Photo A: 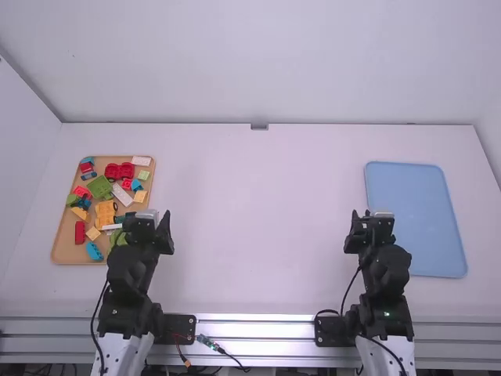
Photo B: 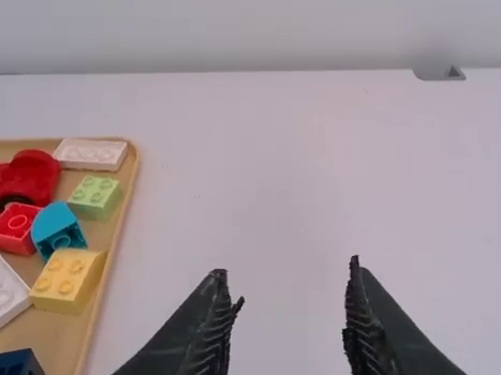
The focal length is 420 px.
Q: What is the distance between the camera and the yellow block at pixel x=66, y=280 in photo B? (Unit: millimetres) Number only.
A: 284
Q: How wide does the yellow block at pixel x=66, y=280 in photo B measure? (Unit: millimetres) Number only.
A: 38
